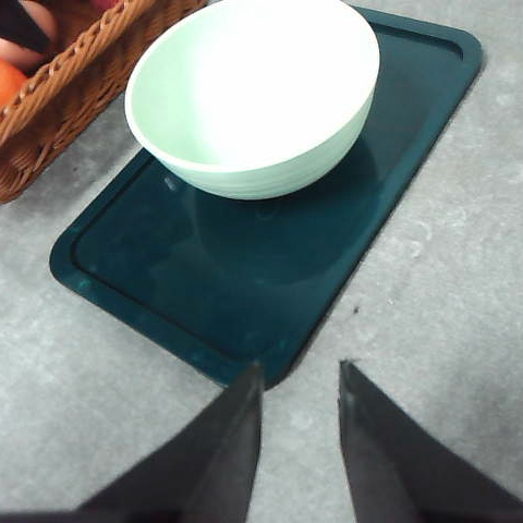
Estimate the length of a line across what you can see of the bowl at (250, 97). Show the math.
Physical span ~ 12.5 cm
Edges: (125, 99), (372, 99)
Apparent span = 372 - 125 = 247 px
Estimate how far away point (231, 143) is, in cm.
30.1
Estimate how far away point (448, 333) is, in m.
0.23
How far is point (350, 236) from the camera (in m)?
0.26
